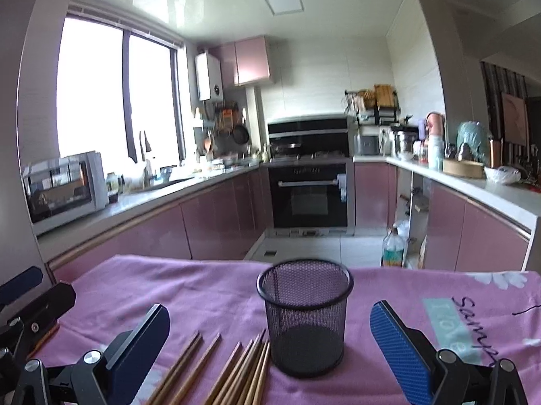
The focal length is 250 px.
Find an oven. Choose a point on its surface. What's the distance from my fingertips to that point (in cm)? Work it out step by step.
Where the fingertips would meet: at (270, 305), depth: about 12.9 cm
Oven: at (309, 196), depth: about 236.3 cm
Forward = object depth - fingertip depth = 236.3 - 12.9 = 223.4 cm
Right of the fingertips: about 40.2 cm
Down from the fingertips: about -43.1 cm
Straight-line distance = sqrt(forward^2 + right^2 + down^2) = sqrt(223.4^2 + 40.2^2 + (-43.1)^2) = 231.0 cm
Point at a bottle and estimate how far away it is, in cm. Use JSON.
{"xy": [392, 249], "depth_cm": 160.6}
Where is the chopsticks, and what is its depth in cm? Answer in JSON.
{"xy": [222, 393], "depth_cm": 20.2}
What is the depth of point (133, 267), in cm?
48.0
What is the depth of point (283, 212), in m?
2.50
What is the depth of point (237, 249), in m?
1.85
